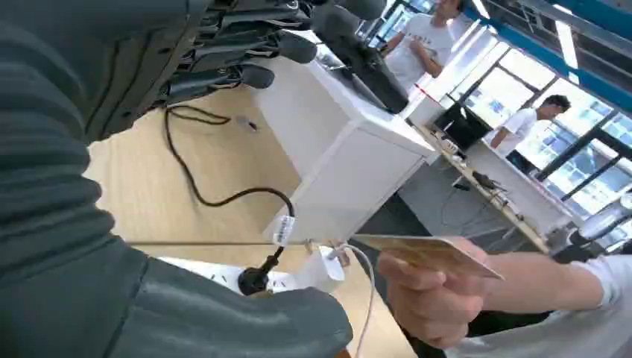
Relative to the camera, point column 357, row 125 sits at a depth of 431 mm.
